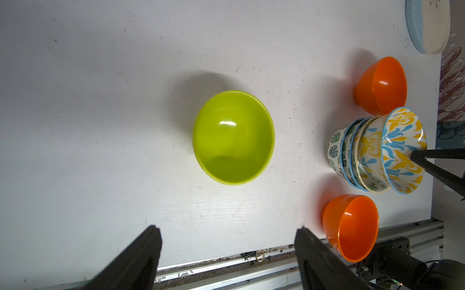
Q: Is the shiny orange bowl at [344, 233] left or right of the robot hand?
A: right
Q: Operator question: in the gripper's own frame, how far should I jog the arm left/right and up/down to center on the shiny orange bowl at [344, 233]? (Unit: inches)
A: 9.2 in right; 8.6 in down
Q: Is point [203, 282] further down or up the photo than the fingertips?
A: down
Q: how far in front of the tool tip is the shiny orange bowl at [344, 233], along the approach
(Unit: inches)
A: about 6.1 in
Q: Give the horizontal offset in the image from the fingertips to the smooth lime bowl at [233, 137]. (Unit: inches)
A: 0.2 in right
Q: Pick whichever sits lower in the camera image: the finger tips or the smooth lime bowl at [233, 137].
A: the finger tips
